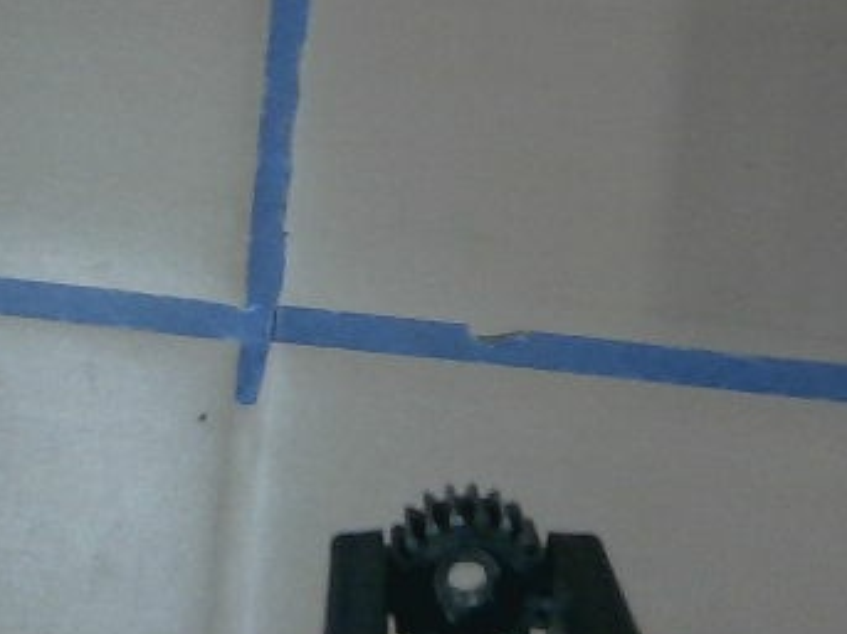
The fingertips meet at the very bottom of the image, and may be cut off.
**Before grasping, in my camera's picture, do I need to go up or down to point straight at the bearing gear? Format: JSON**
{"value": "up"}

